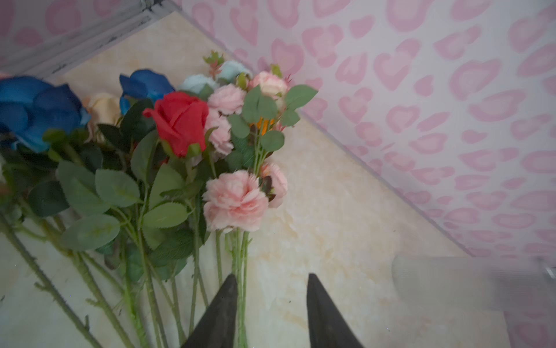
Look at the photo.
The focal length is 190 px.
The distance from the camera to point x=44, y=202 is seventeen centimetres.
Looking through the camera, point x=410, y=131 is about forty-two centimetres away.
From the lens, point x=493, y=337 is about forty-nine centimetres away.
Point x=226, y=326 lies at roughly seven centimetres from the camera.
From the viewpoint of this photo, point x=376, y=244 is forty-two centimetres away.
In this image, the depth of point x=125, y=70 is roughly thirty centimetres.
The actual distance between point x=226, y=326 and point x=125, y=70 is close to thirty-seven centimetres.
